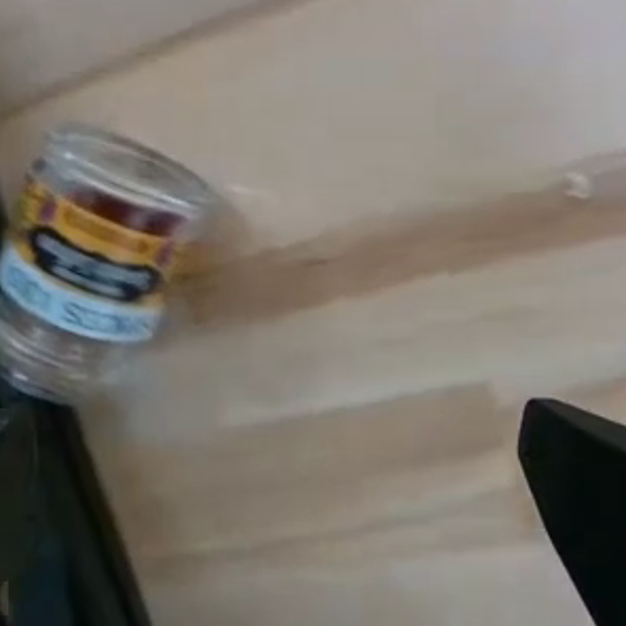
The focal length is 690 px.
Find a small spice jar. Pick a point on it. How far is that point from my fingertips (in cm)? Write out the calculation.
Where the fingertips would meet: pixel (281, 428), depth ≈ 11.0 cm
Small spice jar: pixel (115, 206), depth ≈ 14.2 cm
Forward = object depth − fingertip depth = 14.2 − 11.0 = 3.2 cm
Right of the fingertips ≈ -3.1 cm
Down from the fingertips ≈ -4.0 cm
Distance = √(forward² + right² + down²) = √(3.2² + (-3.1)² + (-4.0)²) = 6.0 cm
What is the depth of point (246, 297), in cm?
17.7
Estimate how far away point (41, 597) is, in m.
0.188
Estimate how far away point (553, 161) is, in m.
0.148
